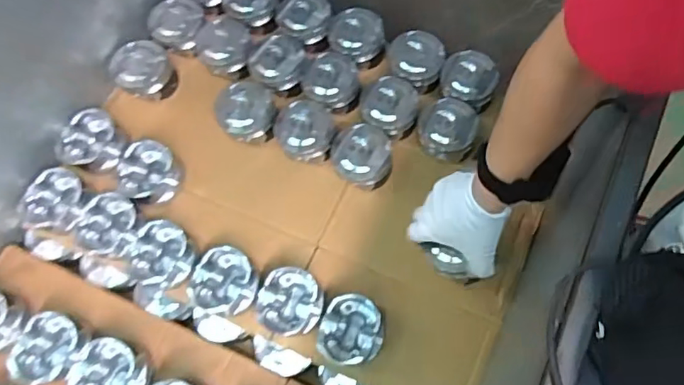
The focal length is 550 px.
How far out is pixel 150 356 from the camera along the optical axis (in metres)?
0.751

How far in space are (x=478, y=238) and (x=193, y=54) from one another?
1.797 feet

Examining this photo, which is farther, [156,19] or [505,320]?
[156,19]

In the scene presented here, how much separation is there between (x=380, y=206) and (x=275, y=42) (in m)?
0.295

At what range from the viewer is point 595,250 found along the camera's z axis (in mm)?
354

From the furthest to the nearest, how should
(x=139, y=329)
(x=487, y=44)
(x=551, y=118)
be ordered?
(x=487, y=44)
(x=139, y=329)
(x=551, y=118)

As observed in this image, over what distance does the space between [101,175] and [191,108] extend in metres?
0.162

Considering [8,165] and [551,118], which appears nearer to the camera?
[551,118]

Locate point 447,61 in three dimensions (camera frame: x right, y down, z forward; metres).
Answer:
(0.158, -0.195, 0.806)

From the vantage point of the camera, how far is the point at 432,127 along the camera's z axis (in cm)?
78.3

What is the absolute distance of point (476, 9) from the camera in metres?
1.188

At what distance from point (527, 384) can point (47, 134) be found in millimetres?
752

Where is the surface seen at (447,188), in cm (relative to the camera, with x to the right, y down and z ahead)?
(12.4, -0.5, 62.9)

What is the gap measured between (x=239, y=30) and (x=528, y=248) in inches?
21.40

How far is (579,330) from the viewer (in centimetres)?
33.5

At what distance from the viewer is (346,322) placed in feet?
2.373

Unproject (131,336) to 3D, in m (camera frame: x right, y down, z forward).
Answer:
(-0.275, 0.192, 0.777)

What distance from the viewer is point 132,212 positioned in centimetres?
80.6

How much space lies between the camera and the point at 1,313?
0.777 m

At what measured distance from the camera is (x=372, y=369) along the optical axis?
0.722m

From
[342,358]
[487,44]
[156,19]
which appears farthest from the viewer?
[487,44]

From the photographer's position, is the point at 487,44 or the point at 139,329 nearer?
the point at 139,329

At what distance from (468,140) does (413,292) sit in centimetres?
22.6
